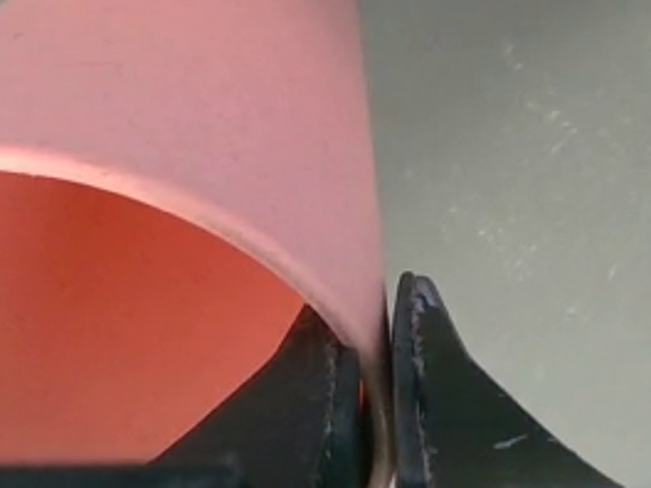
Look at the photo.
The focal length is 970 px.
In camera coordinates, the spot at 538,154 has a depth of 24.7 cm.
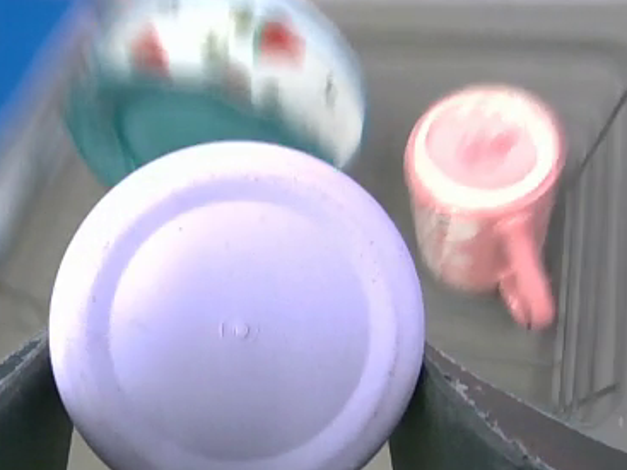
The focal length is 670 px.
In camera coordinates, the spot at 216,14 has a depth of 43.9 cm.
